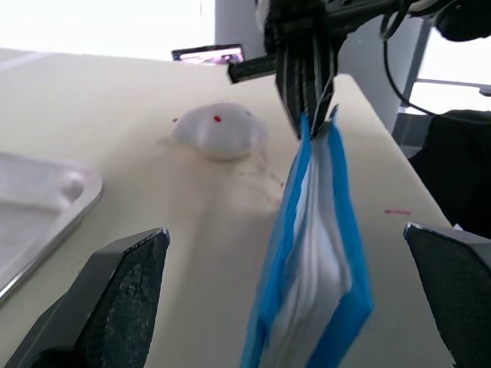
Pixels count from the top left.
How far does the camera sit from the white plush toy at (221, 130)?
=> 0.323 m
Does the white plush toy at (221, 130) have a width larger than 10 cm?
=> no
